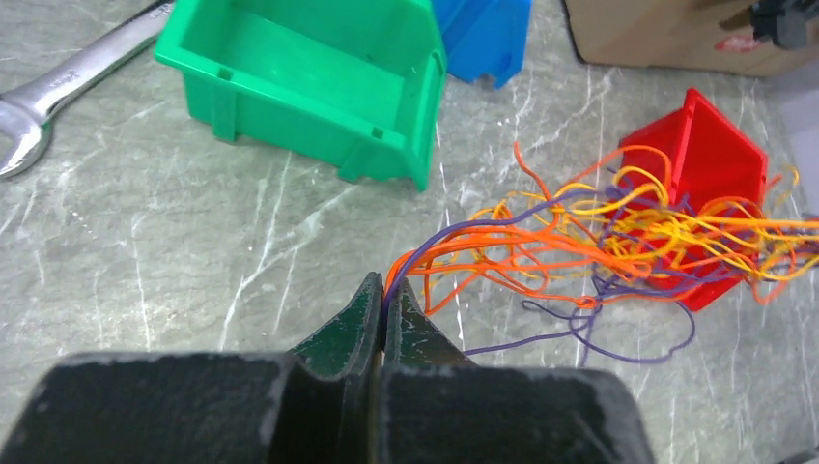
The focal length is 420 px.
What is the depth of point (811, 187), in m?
0.618
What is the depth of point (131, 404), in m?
0.032
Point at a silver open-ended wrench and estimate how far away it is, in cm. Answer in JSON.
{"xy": [35, 101], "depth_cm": 24.8}
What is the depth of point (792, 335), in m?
0.506
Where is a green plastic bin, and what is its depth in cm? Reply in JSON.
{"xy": [314, 74], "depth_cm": 32.9}
